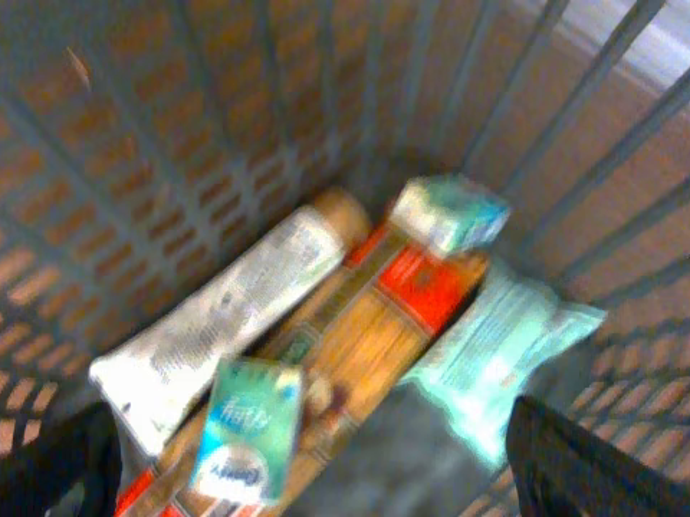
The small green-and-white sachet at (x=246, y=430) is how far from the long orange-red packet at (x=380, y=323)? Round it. Approximately 0.11 metres.
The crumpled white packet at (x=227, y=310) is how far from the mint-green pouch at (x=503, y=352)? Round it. Approximately 0.18 metres.
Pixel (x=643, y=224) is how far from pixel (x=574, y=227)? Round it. Approximately 0.05 metres.
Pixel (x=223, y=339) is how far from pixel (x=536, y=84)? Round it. Approximately 0.25 metres.
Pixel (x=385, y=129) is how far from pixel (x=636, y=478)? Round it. Approximately 0.33 metres.
